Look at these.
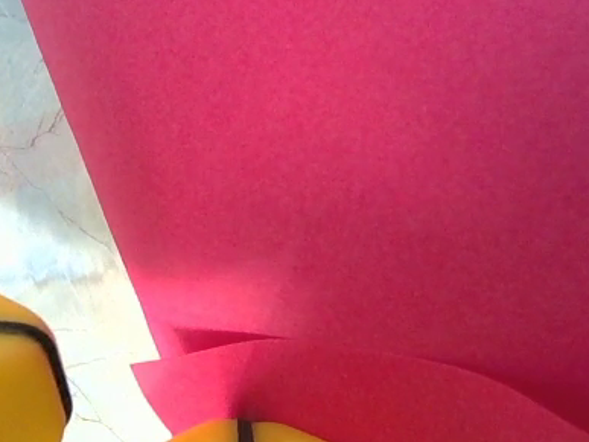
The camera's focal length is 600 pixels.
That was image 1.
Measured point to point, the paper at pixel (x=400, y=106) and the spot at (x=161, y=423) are 8.2 centimetres apart.
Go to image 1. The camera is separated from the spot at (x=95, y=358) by 12.2 centimetres.
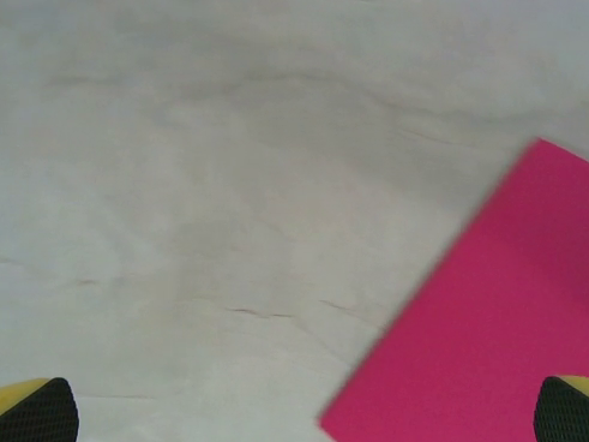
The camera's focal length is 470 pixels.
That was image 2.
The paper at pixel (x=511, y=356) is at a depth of 23.8 centimetres.
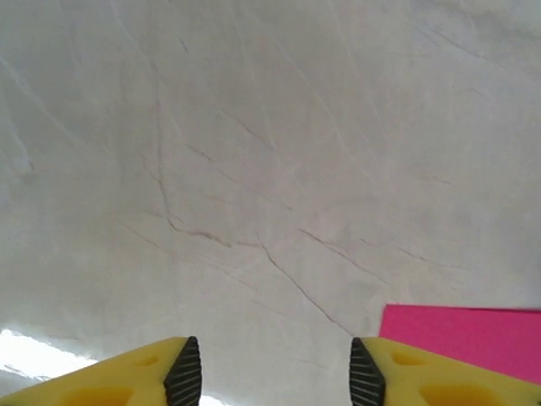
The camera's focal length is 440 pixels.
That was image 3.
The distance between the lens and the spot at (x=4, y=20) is 12.7 centimetres.
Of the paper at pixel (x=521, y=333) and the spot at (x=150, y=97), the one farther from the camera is the paper at pixel (x=521, y=333).
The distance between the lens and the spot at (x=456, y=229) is 19.3 centimetres.
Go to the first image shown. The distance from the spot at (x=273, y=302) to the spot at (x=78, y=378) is 7.4 centimetres.
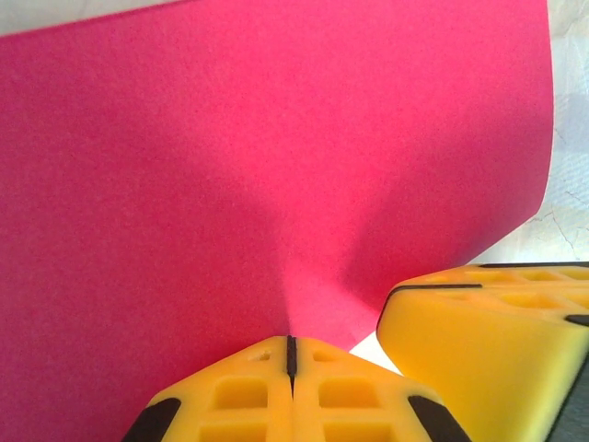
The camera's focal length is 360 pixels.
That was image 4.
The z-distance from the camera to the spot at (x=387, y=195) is 10.2 centimetres.
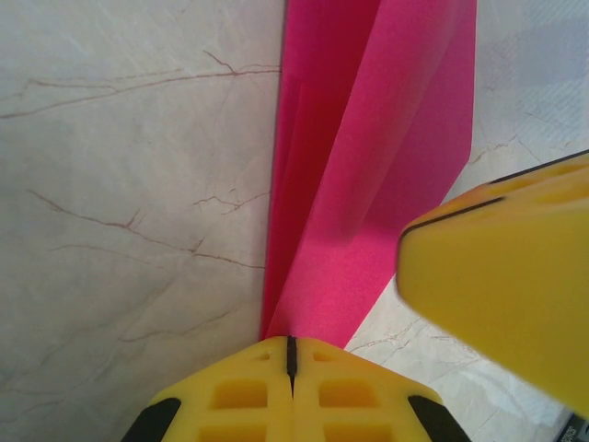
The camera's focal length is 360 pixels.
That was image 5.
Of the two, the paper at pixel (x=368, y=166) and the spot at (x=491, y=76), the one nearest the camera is the paper at pixel (x=368, y=166).
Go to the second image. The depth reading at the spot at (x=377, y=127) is 24.0 centimetres.
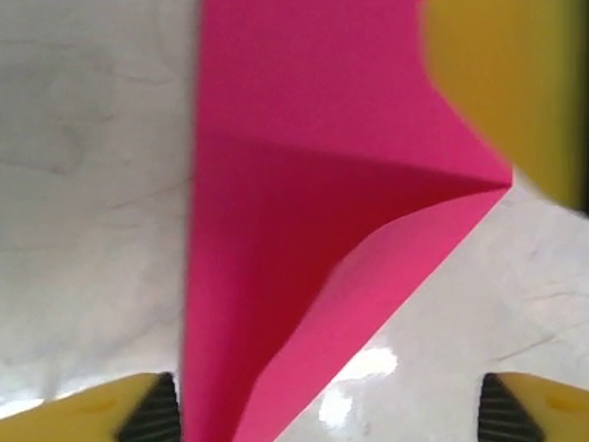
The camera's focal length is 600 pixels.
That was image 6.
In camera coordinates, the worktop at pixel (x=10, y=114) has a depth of 12.6 centimetres.
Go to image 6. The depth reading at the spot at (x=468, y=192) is 17.1 centimetres.
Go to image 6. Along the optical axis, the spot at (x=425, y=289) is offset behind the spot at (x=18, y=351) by 3.8 centimetres.
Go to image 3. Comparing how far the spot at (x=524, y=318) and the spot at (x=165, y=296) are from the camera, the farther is the spot at (x=524, y=318).
